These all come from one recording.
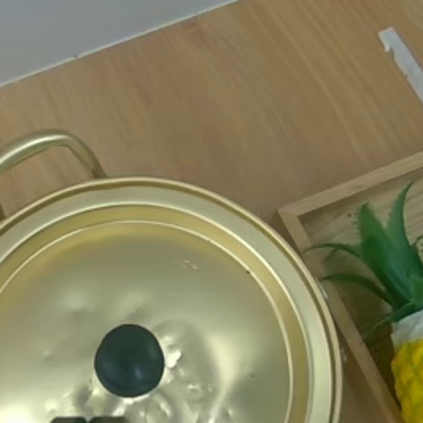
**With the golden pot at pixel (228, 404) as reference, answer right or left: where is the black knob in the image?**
left

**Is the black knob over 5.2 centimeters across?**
nope

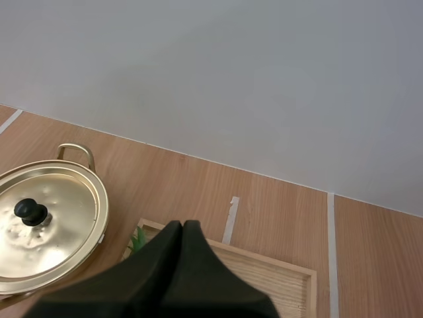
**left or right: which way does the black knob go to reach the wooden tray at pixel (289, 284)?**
right

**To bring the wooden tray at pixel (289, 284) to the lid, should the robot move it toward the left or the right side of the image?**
left

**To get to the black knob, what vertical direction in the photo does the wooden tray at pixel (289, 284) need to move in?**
up

